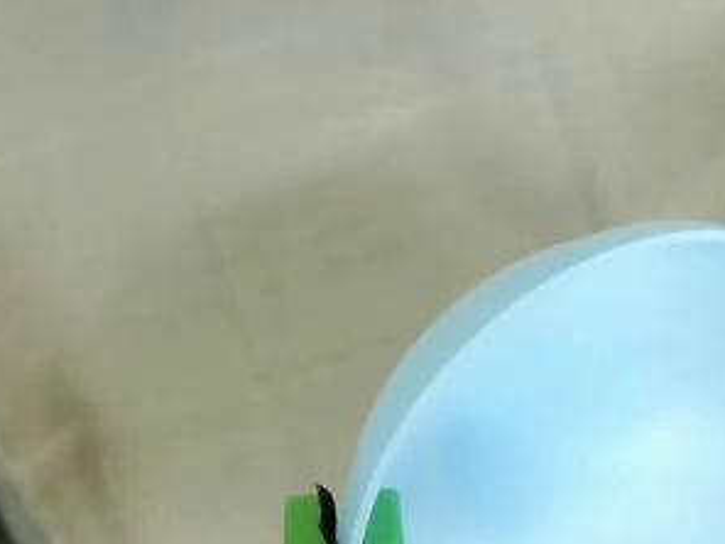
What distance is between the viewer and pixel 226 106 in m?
0.225

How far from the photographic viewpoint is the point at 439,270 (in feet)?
0.825

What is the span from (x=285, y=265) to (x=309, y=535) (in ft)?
0.398

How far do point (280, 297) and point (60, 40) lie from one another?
0.297 ft

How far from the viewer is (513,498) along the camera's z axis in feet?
0.535

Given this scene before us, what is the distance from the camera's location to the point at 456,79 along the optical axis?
23.8 cm

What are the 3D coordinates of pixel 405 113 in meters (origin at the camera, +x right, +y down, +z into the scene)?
(0.012, -0.043, 0.238)

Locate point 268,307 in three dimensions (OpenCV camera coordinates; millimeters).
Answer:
(-26, 10, 242)

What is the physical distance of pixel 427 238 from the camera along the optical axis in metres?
0.249

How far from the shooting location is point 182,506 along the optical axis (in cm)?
25.1

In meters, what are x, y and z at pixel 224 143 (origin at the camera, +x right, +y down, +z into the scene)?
(-0.036, -0.034, 0.228)

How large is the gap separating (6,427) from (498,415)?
148mm

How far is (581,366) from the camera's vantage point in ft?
0.507

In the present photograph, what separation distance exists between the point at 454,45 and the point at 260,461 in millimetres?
129

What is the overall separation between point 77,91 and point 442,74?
97 mm

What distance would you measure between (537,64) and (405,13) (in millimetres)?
42

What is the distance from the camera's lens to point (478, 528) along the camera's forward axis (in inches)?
6.42

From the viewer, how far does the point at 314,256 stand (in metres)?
0.242
